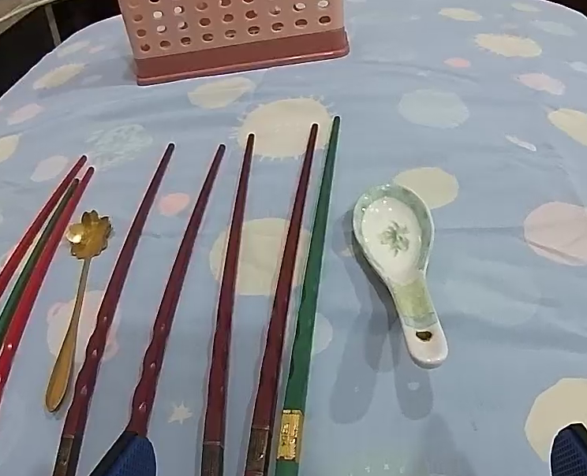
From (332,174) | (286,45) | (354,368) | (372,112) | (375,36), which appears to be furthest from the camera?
(375,36)

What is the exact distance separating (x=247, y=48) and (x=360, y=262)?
242 mm

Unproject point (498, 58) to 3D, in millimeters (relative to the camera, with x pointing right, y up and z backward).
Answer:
(167, 157, -370)

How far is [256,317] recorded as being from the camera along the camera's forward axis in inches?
8.24

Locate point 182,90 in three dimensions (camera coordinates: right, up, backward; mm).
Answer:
(-90, 119, -375)

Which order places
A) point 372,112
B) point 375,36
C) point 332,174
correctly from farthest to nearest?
point 375,36 > point 372,112 > point 332,174

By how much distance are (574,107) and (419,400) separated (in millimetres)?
264

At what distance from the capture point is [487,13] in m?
0.463

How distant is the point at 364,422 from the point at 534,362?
73mm

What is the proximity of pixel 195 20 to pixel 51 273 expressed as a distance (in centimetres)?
23.1

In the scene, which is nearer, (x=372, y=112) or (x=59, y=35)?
(x=372, y=112)

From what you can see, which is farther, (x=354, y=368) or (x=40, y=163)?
(x=40, y=163)

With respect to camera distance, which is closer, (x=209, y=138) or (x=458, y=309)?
(x=458, y=309)

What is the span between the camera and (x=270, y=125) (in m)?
0.316

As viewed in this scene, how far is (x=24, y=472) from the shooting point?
166 mm

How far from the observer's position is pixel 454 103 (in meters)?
0.314

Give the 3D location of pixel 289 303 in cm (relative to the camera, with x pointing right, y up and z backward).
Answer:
(-0.2, -2.8, -21.1)

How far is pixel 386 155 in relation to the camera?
279 mm

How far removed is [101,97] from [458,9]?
375 millimetres

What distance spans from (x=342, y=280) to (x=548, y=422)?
0.351 feet

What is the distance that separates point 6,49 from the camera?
0.631 meters

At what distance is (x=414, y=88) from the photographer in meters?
0.333

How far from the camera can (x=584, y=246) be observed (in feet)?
0.695
